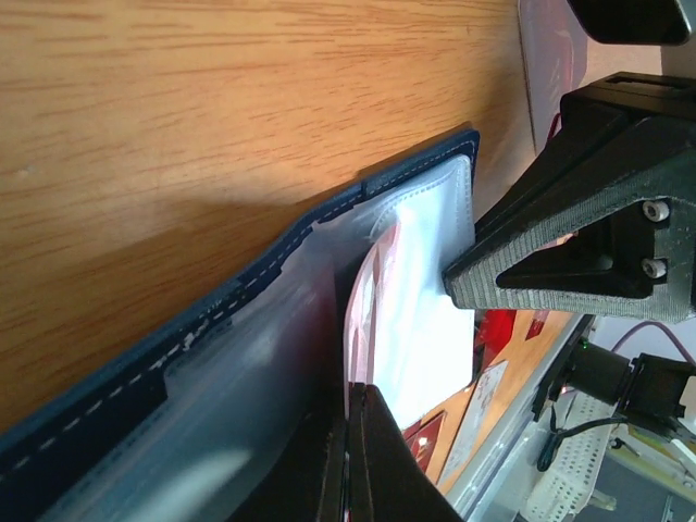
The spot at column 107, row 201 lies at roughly 6.2 centimeters from the camera.
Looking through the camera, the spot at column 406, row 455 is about 6.3 centimeters away.
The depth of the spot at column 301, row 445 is 6.6 centimeters.
